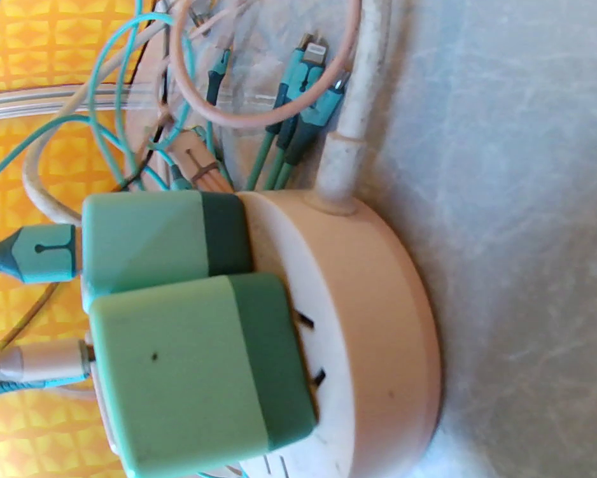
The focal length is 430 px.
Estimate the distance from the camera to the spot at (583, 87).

About 6.2cm

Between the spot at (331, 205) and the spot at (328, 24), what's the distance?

About 7.2cm

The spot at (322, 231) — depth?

About 9.7cm

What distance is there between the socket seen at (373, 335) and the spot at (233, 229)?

About 4.6cm

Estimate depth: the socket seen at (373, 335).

About 8.6cm

